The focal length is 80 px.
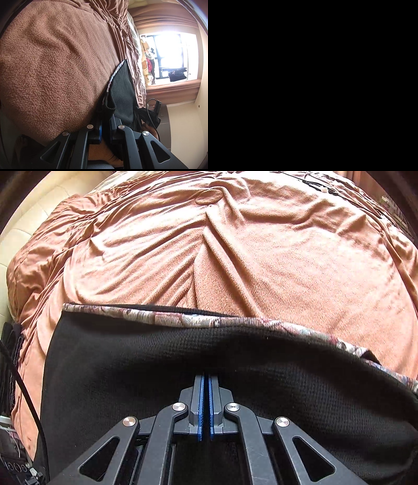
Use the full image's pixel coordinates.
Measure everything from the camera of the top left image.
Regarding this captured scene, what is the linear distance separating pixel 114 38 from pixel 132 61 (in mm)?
379

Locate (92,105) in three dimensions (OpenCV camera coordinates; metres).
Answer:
(-0.018, 0.023, 0.118)

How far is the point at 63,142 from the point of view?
0.175ft

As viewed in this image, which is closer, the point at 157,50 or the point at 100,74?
the point at 100,74

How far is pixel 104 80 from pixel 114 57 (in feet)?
0.40

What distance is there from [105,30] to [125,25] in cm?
68.7

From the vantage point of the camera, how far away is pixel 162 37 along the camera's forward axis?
153.7 centimetres

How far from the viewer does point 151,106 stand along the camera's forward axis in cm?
186.8

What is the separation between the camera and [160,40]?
5.310 feet

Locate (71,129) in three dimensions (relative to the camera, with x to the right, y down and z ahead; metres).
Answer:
(-0.039, 0.047, 0.080)

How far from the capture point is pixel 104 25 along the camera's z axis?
0.20m

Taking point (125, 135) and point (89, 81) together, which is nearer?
point (125, 135)

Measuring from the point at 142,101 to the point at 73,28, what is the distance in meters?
0.94

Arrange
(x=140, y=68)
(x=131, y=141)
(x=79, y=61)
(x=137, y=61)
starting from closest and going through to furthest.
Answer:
(x=131, y=141) < (x=79, y=61) < (x=137, y=61) < (x=140, y=68)

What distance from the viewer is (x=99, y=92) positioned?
140 millimetres

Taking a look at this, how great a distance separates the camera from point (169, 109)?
168.6 cm

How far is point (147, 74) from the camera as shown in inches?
65.93
